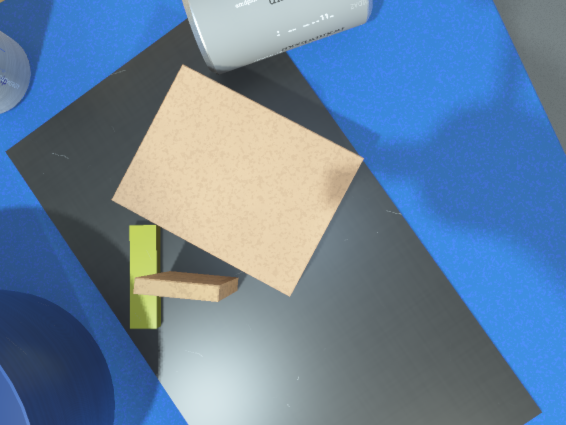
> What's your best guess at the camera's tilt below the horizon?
84°
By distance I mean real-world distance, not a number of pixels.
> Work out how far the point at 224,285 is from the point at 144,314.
8.9 cm
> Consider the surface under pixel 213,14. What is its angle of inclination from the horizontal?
18°
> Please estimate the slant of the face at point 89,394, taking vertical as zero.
7°
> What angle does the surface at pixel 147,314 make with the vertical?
90°
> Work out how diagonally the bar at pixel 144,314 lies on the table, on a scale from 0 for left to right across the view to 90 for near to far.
90°
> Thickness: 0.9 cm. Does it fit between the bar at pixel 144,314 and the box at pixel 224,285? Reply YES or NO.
NO
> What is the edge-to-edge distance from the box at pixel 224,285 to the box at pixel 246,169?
1.3 cm
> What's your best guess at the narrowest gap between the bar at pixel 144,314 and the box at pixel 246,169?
0.6 cm
